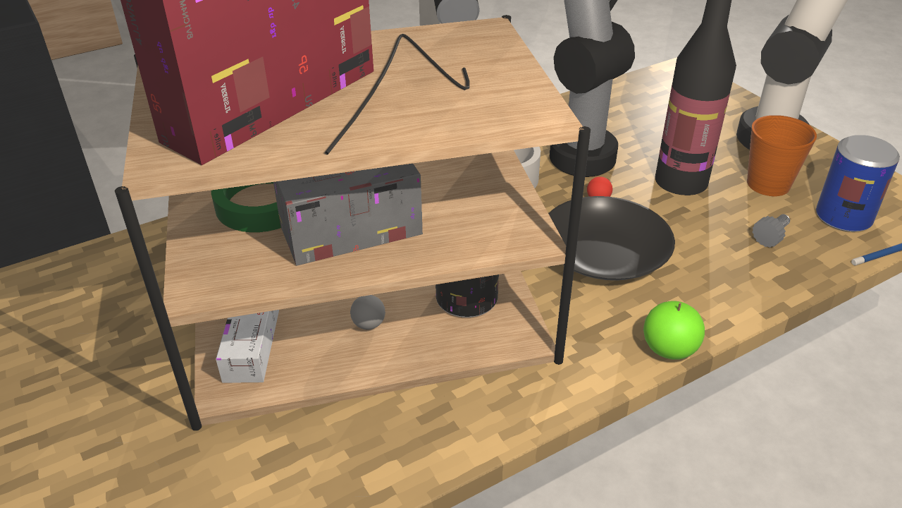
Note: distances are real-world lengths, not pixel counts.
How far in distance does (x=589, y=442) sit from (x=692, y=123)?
749 mm

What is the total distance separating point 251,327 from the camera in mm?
890

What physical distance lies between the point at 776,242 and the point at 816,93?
187.0 centimetres

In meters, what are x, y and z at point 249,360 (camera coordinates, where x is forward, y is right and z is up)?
(0.858, -0.211, -0.112)

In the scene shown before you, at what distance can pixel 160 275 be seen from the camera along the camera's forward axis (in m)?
1.034

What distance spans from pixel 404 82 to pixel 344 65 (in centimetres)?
6.1

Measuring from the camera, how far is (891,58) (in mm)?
2870

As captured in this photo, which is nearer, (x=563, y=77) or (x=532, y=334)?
(x=532, y=334)

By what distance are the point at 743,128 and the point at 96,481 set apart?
0.999 m

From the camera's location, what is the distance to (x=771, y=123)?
1160 mm

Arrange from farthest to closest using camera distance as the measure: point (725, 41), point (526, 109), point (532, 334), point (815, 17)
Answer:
point (815, 17) → point (725, 41) → point (532, 334) → point (526, 109)

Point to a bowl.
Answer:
[616, 238]

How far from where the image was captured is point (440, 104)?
76.3 cm

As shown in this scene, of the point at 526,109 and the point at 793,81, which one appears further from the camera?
the point at 793,81

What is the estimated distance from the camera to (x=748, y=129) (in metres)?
1.237

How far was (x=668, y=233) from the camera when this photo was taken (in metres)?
1.050

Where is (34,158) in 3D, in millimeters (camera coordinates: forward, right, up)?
(1675, -851, 195)

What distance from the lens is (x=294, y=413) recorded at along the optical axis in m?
0.861
